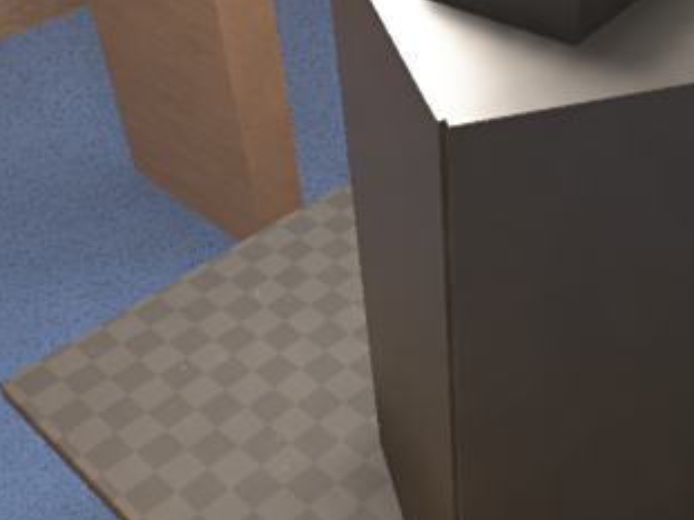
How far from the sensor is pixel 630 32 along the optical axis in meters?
0.462

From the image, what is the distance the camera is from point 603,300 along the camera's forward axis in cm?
49.8

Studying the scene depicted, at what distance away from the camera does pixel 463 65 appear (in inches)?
17.62

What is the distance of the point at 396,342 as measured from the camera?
2.316ft

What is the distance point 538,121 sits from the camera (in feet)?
1.360

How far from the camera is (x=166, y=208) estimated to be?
9.529 feet
